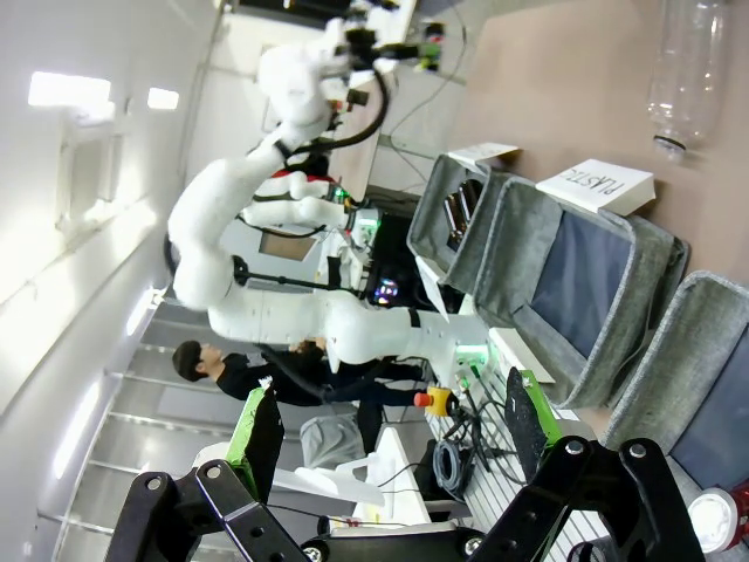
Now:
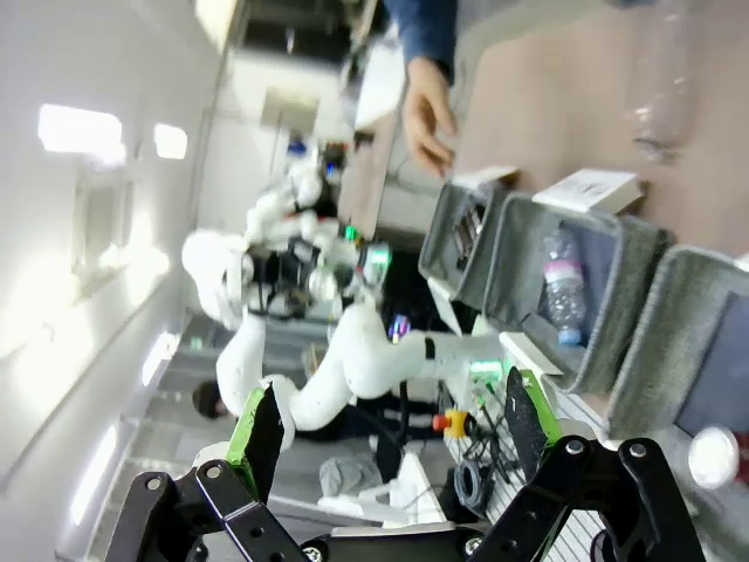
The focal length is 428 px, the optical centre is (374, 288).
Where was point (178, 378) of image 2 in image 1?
[162, 329]
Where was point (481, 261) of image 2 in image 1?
[474, 245]
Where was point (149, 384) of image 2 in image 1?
[133, 336]
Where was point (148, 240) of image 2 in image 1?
[135, 194]
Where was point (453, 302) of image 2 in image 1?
[442, 286]
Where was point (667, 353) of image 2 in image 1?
[669, 378]
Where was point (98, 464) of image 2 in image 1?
[80, 422]
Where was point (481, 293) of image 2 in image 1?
[472, 279]
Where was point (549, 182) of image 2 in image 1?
[553, 166]
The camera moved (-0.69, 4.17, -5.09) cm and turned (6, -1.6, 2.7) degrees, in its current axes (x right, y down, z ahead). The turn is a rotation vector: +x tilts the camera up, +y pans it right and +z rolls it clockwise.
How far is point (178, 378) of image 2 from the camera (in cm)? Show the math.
In image 1: (162, 329)
Lens distortion: too large to triangulate
Depth ≈ 422.9 cm
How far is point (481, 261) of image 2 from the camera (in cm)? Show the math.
In image 1: (474, 245)
Lens distortion: small
Without the rotation = (474, 245) rotated by (-6, 1.6, -2.7) degrees = (485, 285)
Parallax in y = 285 - 261 = 24 px
Pixels from centre = 285 - 288 = -3 px
Depth = (focal length · move down - pixels from centre · move ahead) / parallax = (428 · 4.17 - (-3) · (-5.09)) / 24 = (1784.76 - 15.27) / 24 = 1769.49 / 24 = 73.7 cm
